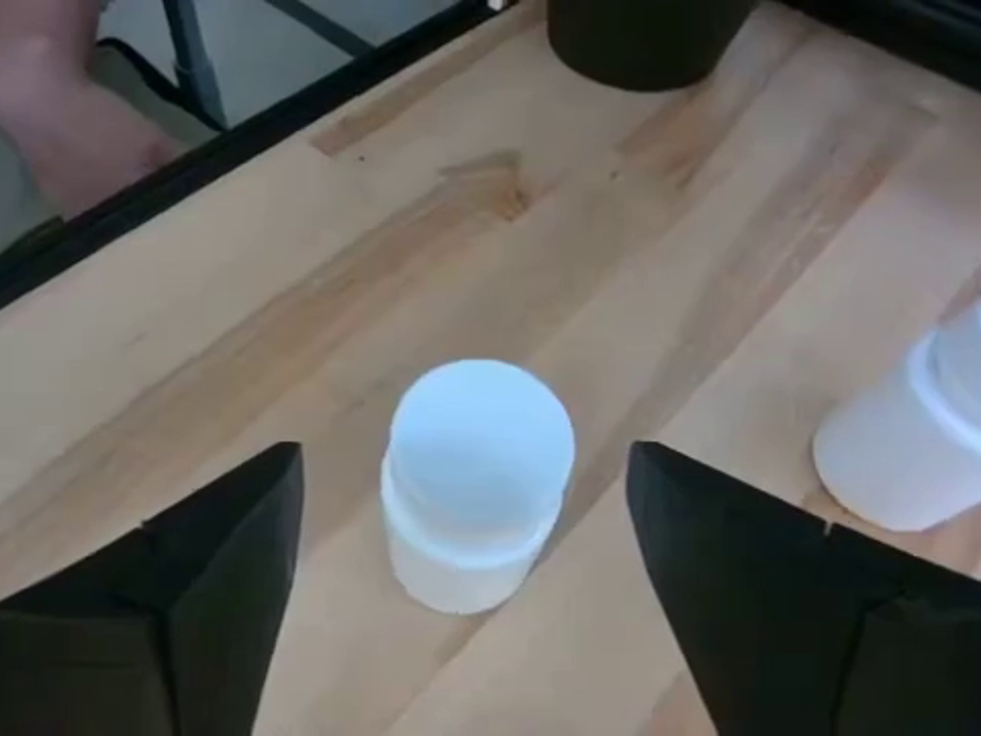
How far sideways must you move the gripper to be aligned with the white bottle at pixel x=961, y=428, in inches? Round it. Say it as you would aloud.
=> five inches to the right
